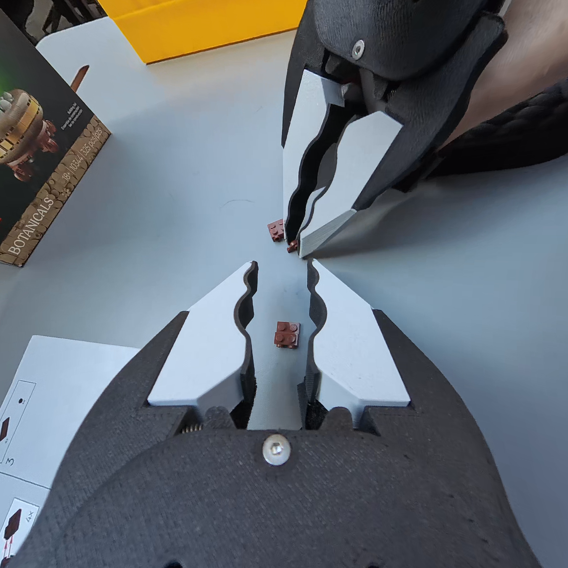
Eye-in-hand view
the depth at point (106, 168)?
27.6 cm

Distance of point (219, 398) from the lens?
6.7 cm

Along the viewing direction, how far away is point (367, 24)?
9.4 cm

Depth reading at point (52, 460)?
16.7 cm

I'm trying to tell which is farther from the camera, point (413, 379) or point (548, 80).
point (548, 80)

I need the actual distance from point (548, 80) to point (59, 383), not the on-screen one.
34.5 cm

